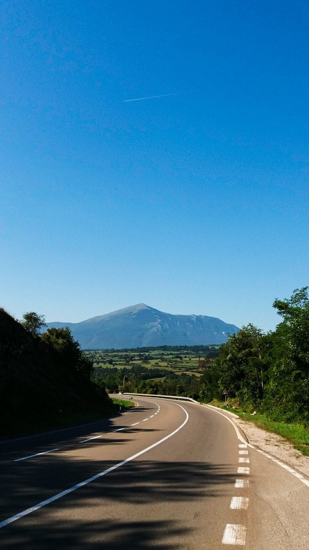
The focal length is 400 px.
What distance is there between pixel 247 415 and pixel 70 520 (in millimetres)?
30663

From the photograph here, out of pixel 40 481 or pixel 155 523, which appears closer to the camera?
pixel 155 523

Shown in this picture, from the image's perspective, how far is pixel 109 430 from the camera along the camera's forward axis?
20.5 meters

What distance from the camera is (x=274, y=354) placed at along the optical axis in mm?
26588

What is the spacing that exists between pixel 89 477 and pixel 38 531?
3640mm

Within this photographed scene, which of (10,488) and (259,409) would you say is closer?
(10,488)

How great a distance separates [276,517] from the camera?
6330mm

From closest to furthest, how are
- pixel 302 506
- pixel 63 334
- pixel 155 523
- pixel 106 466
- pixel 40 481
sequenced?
pixel 155 523 → pixel 302 506 → pixel 40 481 → pixel 106 466 → pixel 63 334

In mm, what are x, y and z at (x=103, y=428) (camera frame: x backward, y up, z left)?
(-21619, -8387, 2787)

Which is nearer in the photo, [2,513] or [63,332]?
[2,513]

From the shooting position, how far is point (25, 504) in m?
6.42

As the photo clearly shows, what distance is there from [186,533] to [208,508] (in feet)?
4.56

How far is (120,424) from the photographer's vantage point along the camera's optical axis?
25208mm

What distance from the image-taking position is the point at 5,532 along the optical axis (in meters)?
5.16

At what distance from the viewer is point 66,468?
31.6 ft

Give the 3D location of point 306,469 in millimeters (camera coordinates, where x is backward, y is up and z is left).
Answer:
(-10693, -5224, -4083)

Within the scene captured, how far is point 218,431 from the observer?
2124 centimetres

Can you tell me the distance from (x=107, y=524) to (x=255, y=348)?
45.4 m

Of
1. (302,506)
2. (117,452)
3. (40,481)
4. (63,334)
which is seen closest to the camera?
(302,506)

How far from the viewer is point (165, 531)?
547 cm

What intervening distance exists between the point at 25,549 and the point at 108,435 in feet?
45.3

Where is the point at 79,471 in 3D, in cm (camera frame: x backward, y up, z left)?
(-936, -464, 176)

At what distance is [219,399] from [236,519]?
66636 millimetres
